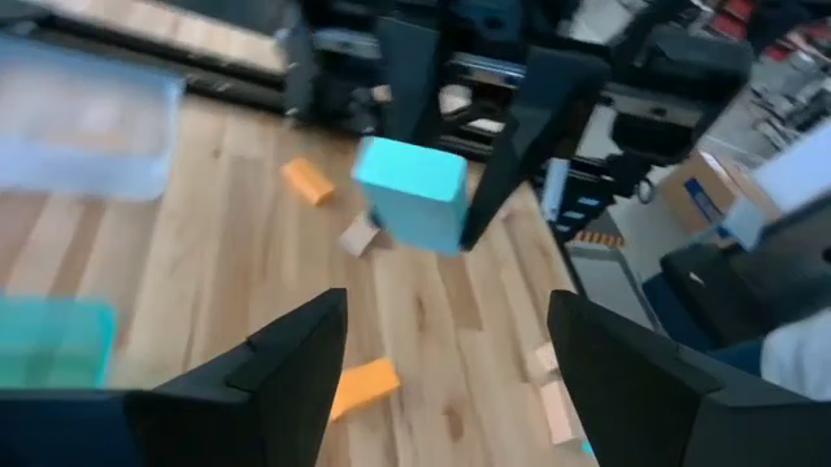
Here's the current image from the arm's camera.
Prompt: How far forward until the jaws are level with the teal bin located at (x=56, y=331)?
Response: 16.3 centimeters.

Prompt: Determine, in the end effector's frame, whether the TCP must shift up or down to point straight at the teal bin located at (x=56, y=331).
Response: Down.

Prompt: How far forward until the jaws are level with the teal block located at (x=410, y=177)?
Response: 2.3 centimeters.

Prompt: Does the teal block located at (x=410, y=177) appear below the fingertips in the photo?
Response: No.

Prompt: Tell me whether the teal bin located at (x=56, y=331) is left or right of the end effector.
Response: Left.

